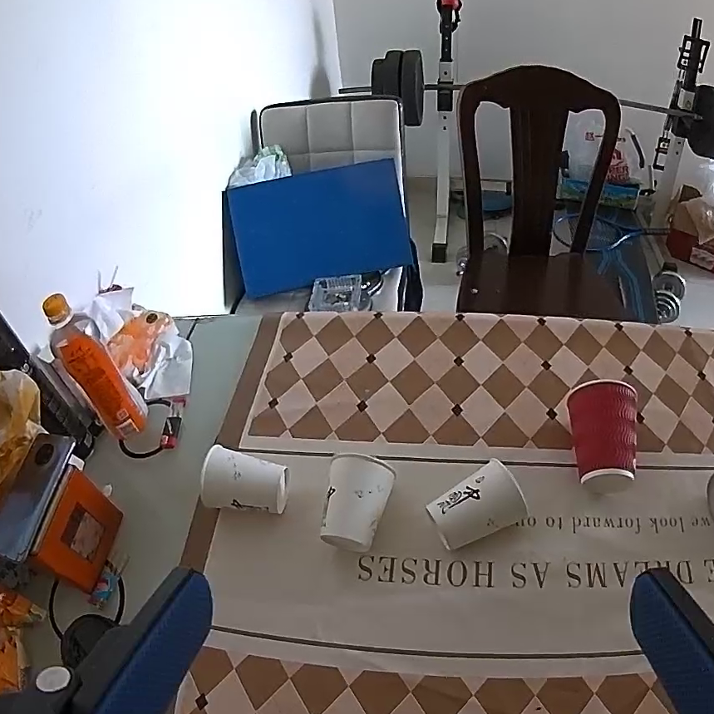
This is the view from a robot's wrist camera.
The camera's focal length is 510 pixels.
Input: depth of the orange bottle at (83, 355)
Output: approximately 0.508 m
Input: For a two-finger grasp, how wide is the white paper cup at (485, 501)?
Output: approximately 0.061 m
Input: how long is the white paper cup at (485, 501) actually, not in the image
Output: approximately 0.093 m
